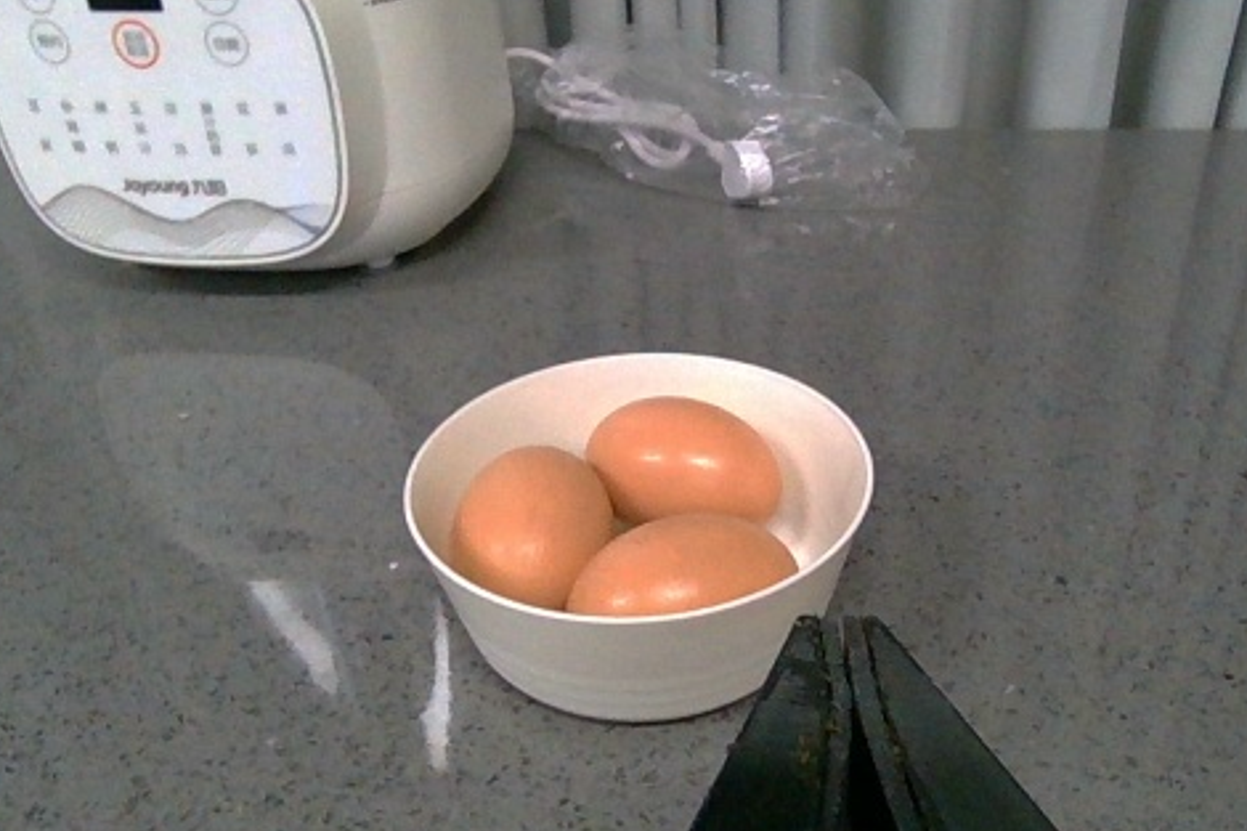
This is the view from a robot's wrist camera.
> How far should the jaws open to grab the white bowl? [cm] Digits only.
11.0
